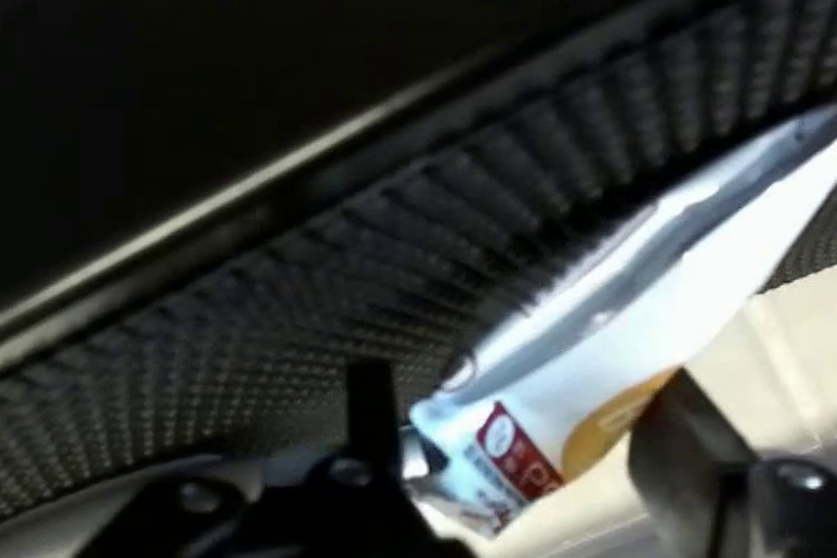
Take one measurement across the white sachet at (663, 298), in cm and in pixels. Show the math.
Real span ≈ 2.2 cm
Edge pixels: (606, 236), (706, 345)
Span in the image = √((706 - 606)² + (345 - 236)²) = 148 px
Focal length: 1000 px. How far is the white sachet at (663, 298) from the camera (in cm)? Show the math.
Distance = focal length × real span / span in the image = 1000 × 2.2 / 148 = 14.9 cm
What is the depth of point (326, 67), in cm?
10.3
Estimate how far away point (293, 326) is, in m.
0.156
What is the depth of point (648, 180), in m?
0.150
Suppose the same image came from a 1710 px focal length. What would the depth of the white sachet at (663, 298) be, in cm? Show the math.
Distance = focal length × real span / span in the image = 1710 × 2.2 / 148 = 25.4 cm
